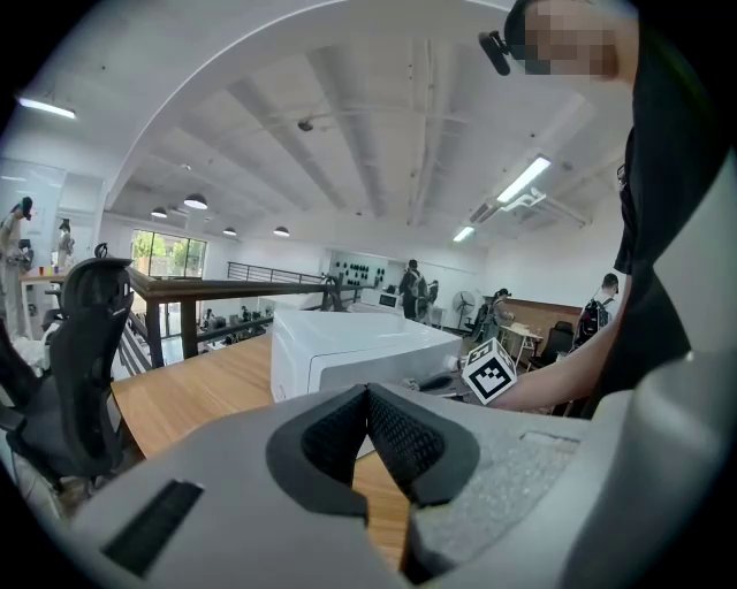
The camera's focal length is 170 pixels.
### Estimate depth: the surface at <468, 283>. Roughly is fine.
~5.0 m

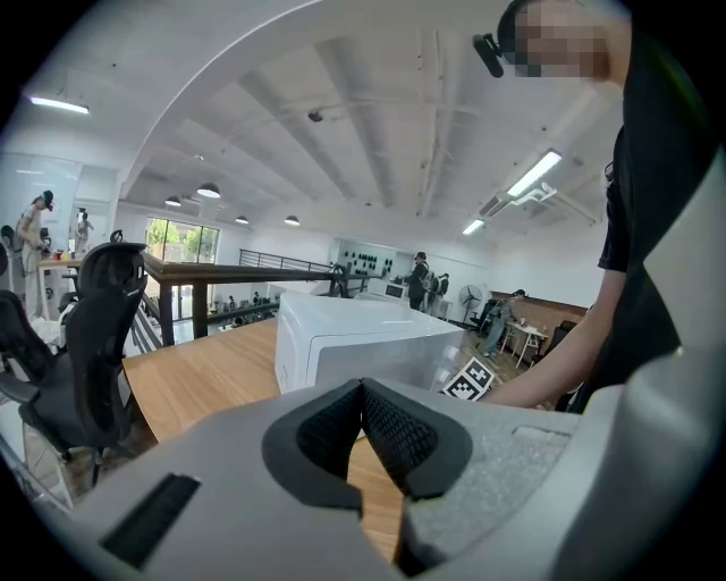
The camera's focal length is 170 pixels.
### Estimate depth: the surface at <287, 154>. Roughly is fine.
~3.5 m

